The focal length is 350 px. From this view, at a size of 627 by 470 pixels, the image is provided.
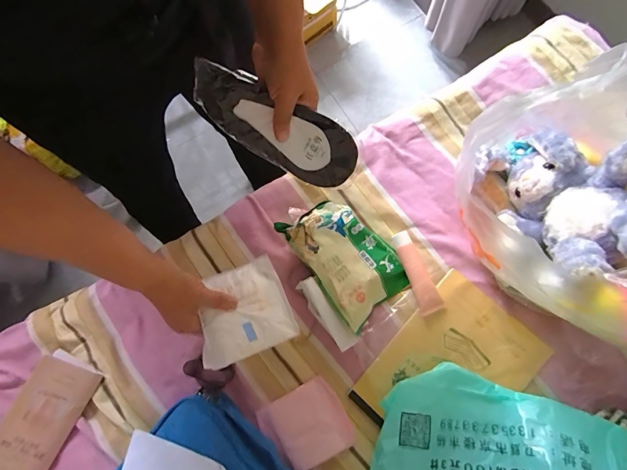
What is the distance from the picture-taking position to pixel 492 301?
558 mm

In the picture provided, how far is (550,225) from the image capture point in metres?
0.51

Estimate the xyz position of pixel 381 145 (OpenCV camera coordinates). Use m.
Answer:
(0.120, -0.157, 0.621)

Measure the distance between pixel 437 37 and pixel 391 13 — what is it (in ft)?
0.92

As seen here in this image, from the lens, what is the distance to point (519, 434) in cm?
46.0

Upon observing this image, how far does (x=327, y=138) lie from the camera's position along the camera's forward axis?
0.43 meters

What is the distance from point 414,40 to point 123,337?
53.88 inches

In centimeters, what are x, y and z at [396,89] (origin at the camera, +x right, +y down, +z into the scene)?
(29.3, -51.3, 124.5)

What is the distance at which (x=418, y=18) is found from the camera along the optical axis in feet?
4.38

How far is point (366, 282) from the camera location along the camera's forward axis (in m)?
0.53

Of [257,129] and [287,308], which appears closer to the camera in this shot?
[257,129]

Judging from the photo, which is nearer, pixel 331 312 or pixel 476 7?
pixel 331 312

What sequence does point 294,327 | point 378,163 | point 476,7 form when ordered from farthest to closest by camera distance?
point 476,7
point 378,163
point 294,327

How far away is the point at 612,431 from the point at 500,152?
421mm

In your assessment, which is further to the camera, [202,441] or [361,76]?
[361,76]

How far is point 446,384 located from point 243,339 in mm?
289

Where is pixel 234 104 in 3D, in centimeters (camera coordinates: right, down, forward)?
(-9.7, -16.0, 43.3)

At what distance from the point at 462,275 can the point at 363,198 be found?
8.02 inches

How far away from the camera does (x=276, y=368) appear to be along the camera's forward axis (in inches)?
21.50

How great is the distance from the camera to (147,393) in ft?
1.77

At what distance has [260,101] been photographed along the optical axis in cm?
42.8

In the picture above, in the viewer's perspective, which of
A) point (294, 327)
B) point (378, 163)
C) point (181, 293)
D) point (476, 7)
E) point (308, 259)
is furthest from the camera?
point (476, 7)

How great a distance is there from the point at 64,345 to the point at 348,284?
0.45 metres
